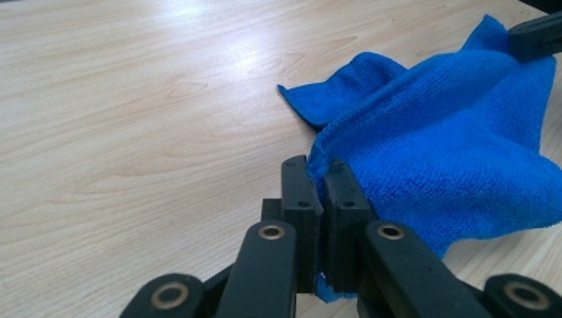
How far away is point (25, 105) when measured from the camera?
0.21 metres

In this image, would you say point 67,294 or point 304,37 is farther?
point 304,37

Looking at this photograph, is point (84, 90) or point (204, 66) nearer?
point (84, 90)

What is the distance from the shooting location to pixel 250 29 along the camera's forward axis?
12.20 inches

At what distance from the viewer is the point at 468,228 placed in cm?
14.6

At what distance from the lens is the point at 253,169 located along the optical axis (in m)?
0.20

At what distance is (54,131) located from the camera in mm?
200

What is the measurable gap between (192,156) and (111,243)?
69 mm

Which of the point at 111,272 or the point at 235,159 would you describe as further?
the point at 235,159

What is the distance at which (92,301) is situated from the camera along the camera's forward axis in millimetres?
141

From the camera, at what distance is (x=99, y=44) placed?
26.4 centimetres

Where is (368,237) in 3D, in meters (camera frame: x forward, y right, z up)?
(0.070, 0.019, -0.018)

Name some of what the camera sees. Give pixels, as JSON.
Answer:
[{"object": "blue cloth", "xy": [453, 151]}]

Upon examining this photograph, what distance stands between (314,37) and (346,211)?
275 mm

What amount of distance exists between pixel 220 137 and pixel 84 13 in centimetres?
20.0

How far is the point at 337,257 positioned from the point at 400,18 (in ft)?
1.21

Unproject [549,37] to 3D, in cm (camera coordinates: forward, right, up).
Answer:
(23.1, 19.7, 8.9)

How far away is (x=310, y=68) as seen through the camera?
0.28m
